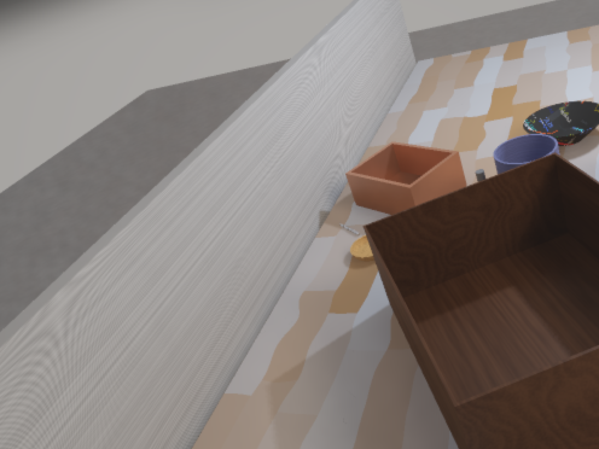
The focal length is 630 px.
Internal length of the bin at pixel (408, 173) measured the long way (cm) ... 13.8
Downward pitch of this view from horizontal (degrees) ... 27
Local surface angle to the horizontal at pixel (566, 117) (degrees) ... 42
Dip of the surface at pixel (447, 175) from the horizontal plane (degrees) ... 90
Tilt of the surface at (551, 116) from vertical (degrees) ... 48
